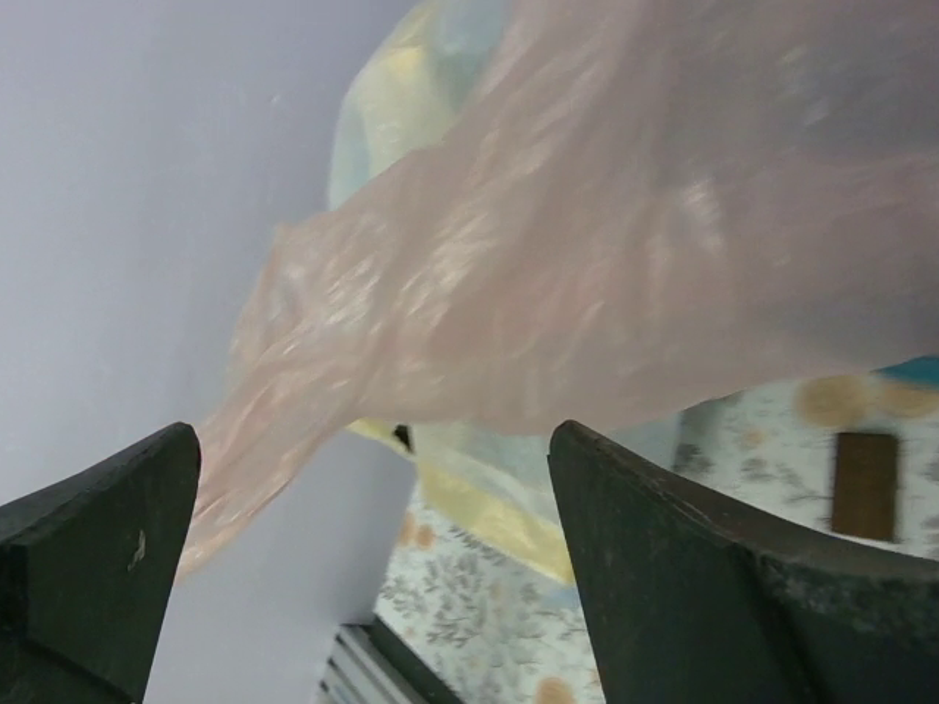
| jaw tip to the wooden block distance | 355mm. |
